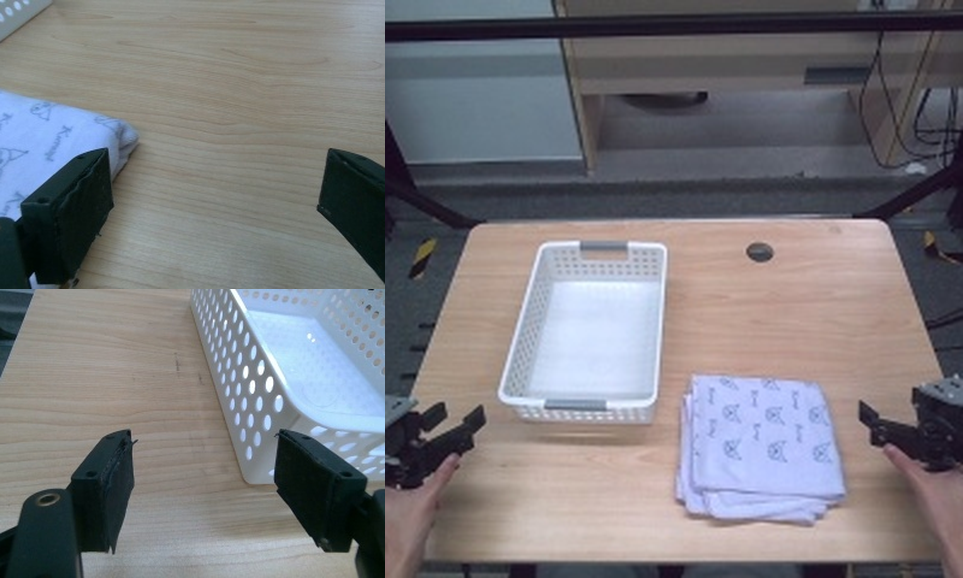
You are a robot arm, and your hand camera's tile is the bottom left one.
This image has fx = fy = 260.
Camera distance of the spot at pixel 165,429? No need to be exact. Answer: About 8 inches.
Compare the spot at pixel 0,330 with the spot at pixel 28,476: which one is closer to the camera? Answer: The spot at pixel 28,476.
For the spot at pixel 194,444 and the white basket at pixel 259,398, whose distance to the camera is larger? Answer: The spot at pixel 194,444.
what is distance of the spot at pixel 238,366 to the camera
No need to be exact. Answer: About 8 inches.
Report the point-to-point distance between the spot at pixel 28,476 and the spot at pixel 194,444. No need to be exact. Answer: About 4 inches.
